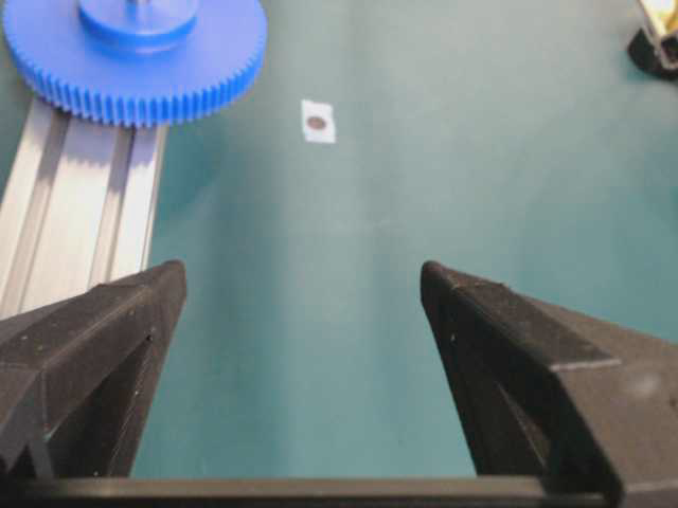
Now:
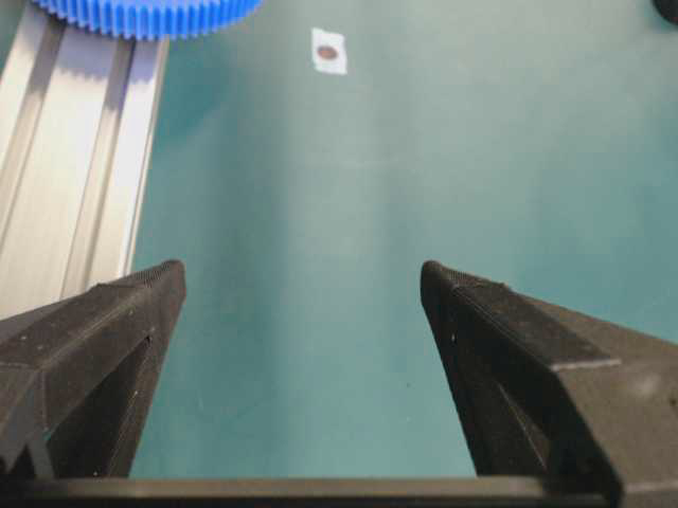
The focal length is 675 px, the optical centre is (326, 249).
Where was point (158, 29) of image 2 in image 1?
[155, 116]
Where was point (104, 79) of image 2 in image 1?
[107, 165]
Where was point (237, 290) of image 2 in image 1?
[237, 353]
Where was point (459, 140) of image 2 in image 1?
[444, 198]
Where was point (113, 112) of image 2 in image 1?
[117, 194]
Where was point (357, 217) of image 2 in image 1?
[349, 277]
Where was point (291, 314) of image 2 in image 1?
[289, 373]
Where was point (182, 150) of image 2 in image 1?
[182, 224]
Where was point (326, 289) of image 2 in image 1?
[322, 347]
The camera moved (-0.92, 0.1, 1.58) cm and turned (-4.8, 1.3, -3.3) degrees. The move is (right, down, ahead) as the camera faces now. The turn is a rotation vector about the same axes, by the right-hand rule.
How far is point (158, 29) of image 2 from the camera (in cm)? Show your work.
Same point in image 1: (155, 116)
Lens distortion: small
Without the rotation = (155, 116) rotated by (4.8, -1.3, 3.3) degrees = (145, 45)
Disparity in y = 45 − 29 = 16 px
Pixels from centre = 45 − 249 = -204 px
Depth = (focal length × move down − pixels from centre × move ahead) / disparity = (675 × 0.1 − (-204) × 1.58) / 16 = (67.5 − (-322.32)) / 16 = 389.82 / 16 = 24.4 cm
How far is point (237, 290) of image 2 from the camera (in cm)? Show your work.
Same point in image 1: (237, 353)
Lens distortion: small
Without the rotation = (237, 353) rotated by (4.8, -1.3, 3.3) degrees = (218, 290)
Disparity in x = 218 − 237 = -19 px
Pixels from centre = 218 − 326 = -108 px
Depth = (focal length × move right − pixels from centre × move ahead) / disparity = (675 × (-0.92) − (-108) × 1.58) / (-19) = (-621 − (-170.64)) / (-19) = -450.36 / (-19) = 23.7 cm
